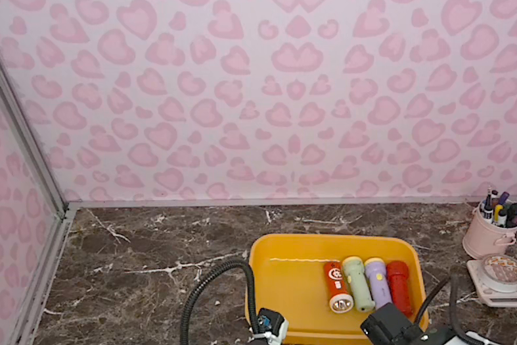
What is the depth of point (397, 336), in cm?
71.9
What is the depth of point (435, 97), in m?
1.05
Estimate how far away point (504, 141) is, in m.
1.14
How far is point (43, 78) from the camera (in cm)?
100.6
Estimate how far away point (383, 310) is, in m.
0.74
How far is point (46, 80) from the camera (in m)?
1.01
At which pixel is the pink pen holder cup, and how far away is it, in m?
(485, 239), 1.053 m
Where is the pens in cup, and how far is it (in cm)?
(497, 209), 102.1 cm
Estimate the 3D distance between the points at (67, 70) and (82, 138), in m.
0.17
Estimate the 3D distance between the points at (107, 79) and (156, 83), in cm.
9.8
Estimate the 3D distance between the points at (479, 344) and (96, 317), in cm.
75.2
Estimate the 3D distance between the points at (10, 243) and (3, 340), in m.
0.21
